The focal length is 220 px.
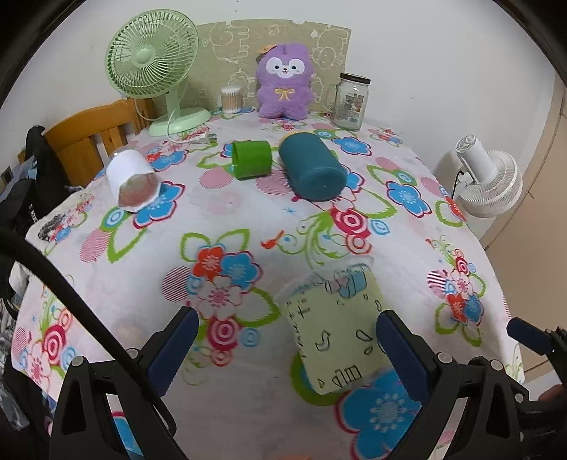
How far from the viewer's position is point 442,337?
15.9 cm

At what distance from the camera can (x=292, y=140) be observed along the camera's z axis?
0.270m

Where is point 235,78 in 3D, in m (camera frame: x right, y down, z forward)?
(-0.140, -0.466, 0.457)

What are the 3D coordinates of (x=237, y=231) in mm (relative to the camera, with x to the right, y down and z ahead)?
(-51, -16, 228)

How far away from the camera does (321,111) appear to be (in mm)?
539

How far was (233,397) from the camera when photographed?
128 mm

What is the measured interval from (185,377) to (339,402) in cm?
11.9

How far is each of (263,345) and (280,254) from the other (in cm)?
9.0

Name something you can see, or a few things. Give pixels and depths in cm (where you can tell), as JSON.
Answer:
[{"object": "pale yellow-green printed cup", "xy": [331, 333]}, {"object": "floral tablecloth", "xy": [247, 212], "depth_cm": 24.8}]

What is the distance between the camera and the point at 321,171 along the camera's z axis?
23.1cm

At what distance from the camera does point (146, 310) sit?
164 millimetres

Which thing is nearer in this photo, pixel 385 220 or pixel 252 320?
pixel 252 320

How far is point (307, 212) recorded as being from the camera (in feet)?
0.829

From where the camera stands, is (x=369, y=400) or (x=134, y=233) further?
(x=134, y=233)

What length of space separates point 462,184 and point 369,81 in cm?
46.8

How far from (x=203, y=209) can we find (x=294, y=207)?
0.110 meters

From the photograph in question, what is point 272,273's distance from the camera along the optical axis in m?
0.199

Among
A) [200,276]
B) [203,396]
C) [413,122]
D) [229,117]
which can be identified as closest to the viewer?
[203,396]
